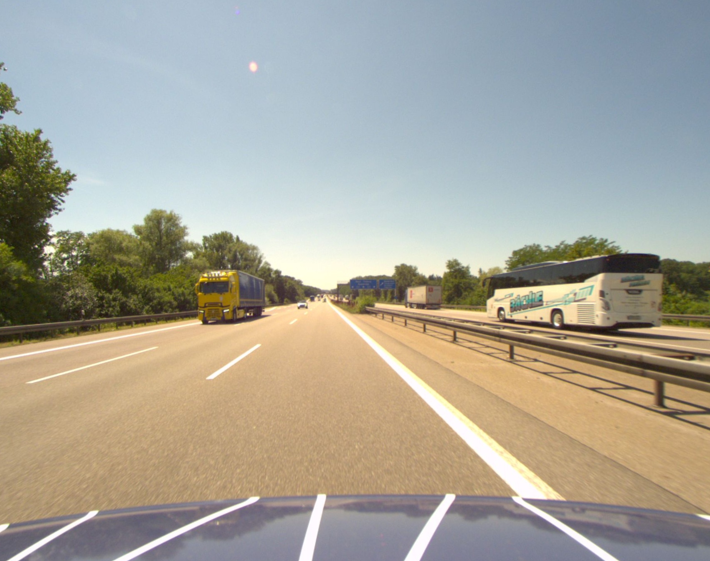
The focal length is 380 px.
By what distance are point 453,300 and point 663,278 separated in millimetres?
62172

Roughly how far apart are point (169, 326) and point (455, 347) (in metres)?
21.2

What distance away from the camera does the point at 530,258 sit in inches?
2334

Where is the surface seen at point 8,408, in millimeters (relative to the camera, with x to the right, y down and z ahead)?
(-5867, 2148, 5789)

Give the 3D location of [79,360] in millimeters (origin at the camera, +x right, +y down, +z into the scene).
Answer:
(-8569, 2466, 10900)

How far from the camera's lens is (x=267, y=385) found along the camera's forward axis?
7265 mm

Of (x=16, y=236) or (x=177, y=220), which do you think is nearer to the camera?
(x=16, y=236)

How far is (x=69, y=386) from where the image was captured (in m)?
7.41

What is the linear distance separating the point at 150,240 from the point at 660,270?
64.3 metres

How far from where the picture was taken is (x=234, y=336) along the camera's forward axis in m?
17.4

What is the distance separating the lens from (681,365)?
32.2 feet

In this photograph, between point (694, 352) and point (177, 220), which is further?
point (177, 220)

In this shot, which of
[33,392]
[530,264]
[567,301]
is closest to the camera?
[33,392]

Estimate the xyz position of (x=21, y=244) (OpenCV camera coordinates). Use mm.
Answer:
(-20980, -2238, 22149)

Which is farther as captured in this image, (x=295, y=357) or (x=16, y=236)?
(x=16, y=236)

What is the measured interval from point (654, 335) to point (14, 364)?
849 inches

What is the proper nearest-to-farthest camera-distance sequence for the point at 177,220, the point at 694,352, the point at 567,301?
1. the point at 694,352
2. the point at 567,301
3. the point at 177,220

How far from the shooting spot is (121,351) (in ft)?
42.1

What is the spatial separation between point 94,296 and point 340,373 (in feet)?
78.5

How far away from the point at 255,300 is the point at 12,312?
2039 cm

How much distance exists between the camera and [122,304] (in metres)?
27.9

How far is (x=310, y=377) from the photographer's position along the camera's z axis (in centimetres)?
796

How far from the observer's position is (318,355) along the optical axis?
36.4 feet
